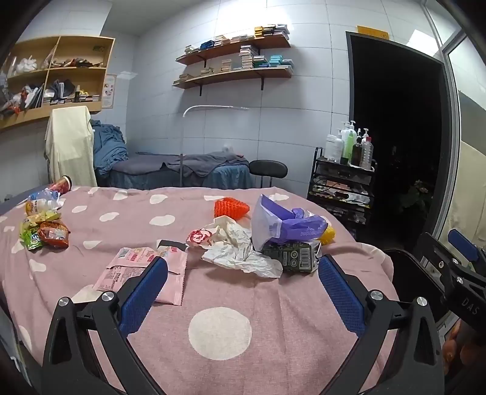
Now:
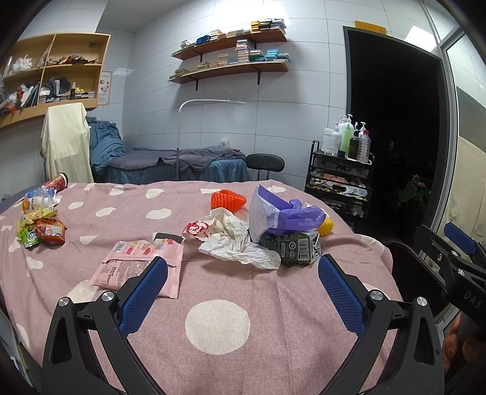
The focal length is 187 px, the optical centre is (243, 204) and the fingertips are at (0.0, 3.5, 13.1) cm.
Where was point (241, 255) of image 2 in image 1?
[243, 264]
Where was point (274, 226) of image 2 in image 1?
[276, 236]
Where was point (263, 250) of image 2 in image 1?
[266, 259]
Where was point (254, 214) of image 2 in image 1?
[257, 223]
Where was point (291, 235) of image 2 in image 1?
[293, 244]
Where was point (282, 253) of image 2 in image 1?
[284, 262]
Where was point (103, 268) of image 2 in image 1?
[107, 274]
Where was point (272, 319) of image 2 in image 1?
[272, 326]
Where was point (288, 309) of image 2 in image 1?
[288, 317]
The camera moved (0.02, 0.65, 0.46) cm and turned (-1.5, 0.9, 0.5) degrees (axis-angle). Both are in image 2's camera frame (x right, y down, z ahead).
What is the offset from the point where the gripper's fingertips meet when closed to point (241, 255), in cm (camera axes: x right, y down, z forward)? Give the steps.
Match in image 1: (243, 264)
Lens distortion: small
Without the rotation = (243, 264) rotated by (1.5, -0.9, -0.5) degrees = (241, 259)
Shift in y = 259 − 255 = 4 px, too small to triangulate
Depth by eye ≈ 23.6 cm
Right of the camera ≈ -0.3 cm
Down from the camera ≈ 6.6 cm
From the fingertips = (right, down, depth) − fingertips = (-0.3, 6.6, 23.6) − (0.0, 3.5, 13.1) = (-0.3, 3.1, 10.5) cm
Between the fingers? no
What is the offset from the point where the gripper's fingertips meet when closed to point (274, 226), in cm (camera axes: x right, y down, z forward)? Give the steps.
Match in image 1: (276, 236)
Lens distortion: small
Without the rotation = (276, 236) rotated by (1.5, -0.9, -0.5) degrees = (273, 231)
Shift in y = 231 − 226 = 5 px, too small to triangulate
Depth by eye ≈ 23.7 cm
Right of the camera = (x − centre x) × depth / focal length = (274 − 243) × 23.7 / 187 = 3.9 cm
Down from the camera = (y − centre y) × depth / focal length = (226 − 204) × 23.7 / 187 = 2.8 cm
From the fingertips = (right, down, depth) − fingertips = (3.9, 2.8, 23.7) − (0.0, 3.5, 13.1) = (3.9, -0.7, 10.6) cm
Between the fingers? no
